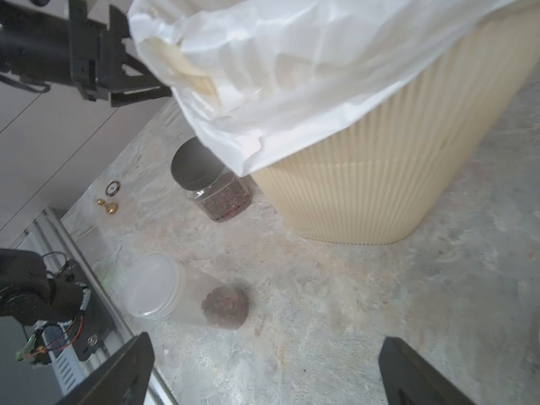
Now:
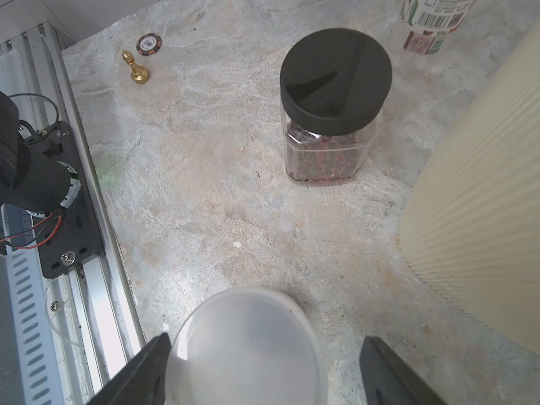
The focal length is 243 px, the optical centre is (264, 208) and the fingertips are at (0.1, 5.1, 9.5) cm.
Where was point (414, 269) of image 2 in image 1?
[299, 234]
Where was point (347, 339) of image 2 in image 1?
[276, 296]
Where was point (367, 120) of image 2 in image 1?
[220, 170]
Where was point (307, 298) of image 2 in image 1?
[245, 285]
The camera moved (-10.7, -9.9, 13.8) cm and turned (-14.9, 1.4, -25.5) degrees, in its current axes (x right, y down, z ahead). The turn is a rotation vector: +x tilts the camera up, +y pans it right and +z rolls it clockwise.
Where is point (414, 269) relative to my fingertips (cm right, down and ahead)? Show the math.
Match in image 1: (299, 234)
Lens distortion: small
Corrected for the turn = (299, 234) rotated by (14.9, -1.4, 25.5) degrees = (292, 184)
Shift in x = 292 - 414 = -122 px
Pixels from centre = 292 - 264 = 28 px
Depth = (focal length · move right - pixels from centre · move ahead) / shift = (243 · (-10.7) - 28 · 13.8) / (-122) = (-2600.1 - 386.4) / (-122) = -2986.5 / (-122) = 24.5 cm
Right of the camera ≈ 15.2 cm
Down from the camera ≈ 5.7 cm
Offset = (right, down, depth) - fingertips = (15.2, 5.7, 24.5) - (0.1, 5.1, 9.5) = (15.1, 0.6, 15.0) cm
Between the fingers? no
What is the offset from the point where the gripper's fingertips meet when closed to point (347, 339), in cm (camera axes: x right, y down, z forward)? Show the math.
Match in image 1: (276, 296)
Lens distortion: small
Corrected for the turn = (276, 296) rotated by (14.9, -1.4, 25.5) degrees = (246, 227)
Shift in y = 227 - 339 = -112 px
Pixels from centre = 227 - 208 = 19 px
Depth = (focal length · move down - pixels from centre · move ahead) / shift = (243 · (-9.9) - 19 · 13.8) / (-112) = (-2405.7 - 262.2) / (-112) = -2667.9 / (-112) = 23.8 cm
Right of the camera ≈ 8.2 cm
Down from the camera ≈ 11.9 cm
Offset = (right, down, depth) - fingertips = (8.2, 11.9, 23.8) - (0.1, 5.1, 9.5) = (8.1, 6.8, 14.3) cm
Between the fingers? no
